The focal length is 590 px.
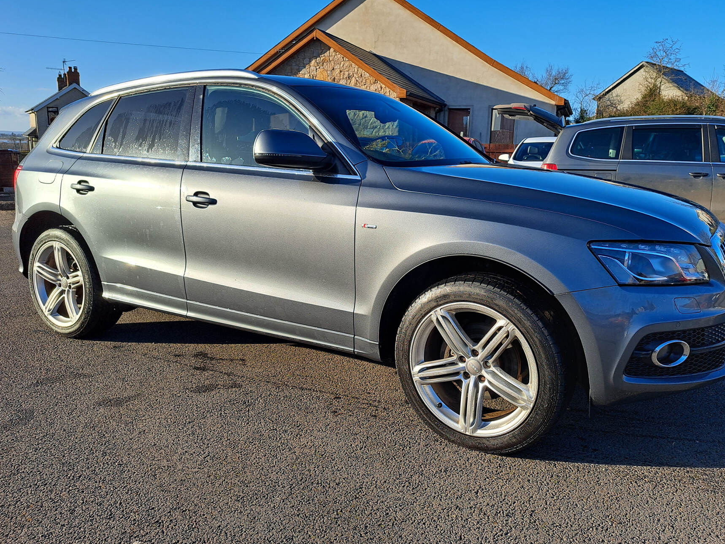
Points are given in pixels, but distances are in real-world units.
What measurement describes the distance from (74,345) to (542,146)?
34.4ft

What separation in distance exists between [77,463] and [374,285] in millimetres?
1568

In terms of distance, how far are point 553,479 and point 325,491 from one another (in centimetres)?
99

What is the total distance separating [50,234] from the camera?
4332 mm

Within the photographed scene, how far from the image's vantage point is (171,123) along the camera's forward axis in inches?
149

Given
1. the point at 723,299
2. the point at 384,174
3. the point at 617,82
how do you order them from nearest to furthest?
the point at 723,299, the point at 384,174, the point at 617,82

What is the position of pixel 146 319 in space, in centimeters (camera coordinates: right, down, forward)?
(-180, 40, 494)

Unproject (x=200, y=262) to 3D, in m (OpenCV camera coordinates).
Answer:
(-0.96, -0.06, 3.51)

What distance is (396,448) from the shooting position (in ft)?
9.12

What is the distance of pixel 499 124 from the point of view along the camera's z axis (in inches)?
229

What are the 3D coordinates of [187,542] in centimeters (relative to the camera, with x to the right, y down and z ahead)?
(-63, 97, 211)

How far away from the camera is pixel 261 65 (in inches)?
847

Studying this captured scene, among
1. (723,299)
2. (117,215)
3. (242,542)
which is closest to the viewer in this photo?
(242,542)

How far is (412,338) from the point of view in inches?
110

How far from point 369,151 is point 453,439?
1535mm

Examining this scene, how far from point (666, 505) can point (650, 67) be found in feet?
135

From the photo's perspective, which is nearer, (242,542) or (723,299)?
(242,542)

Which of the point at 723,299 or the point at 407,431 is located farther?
the point at 407,431

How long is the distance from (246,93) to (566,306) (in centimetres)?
225

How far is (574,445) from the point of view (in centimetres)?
279

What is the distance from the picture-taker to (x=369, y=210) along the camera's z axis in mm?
2890

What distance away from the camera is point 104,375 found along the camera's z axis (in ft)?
12.1

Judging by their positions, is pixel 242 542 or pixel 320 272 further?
pixel 320 272
